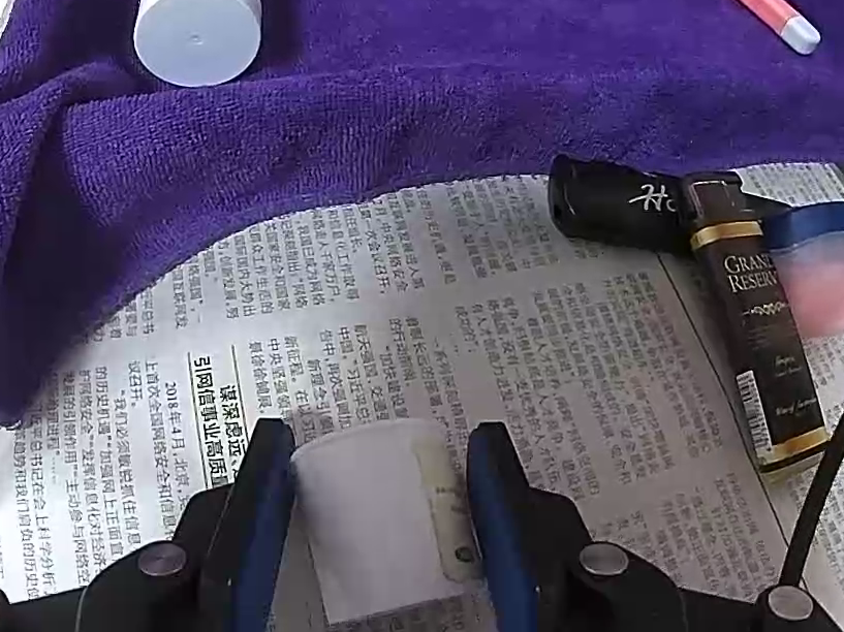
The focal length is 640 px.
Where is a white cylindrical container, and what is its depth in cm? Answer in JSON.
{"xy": [384, 523], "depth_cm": 9.5}
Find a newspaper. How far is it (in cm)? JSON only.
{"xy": [389, 347], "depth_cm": 14.1}
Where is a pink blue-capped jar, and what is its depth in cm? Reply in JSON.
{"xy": [829, 264], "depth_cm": 13.9}
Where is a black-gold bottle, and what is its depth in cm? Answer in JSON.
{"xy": [761, 326], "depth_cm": 13.2}
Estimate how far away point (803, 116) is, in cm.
16.3
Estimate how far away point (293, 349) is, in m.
0.139
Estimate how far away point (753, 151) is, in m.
0.174
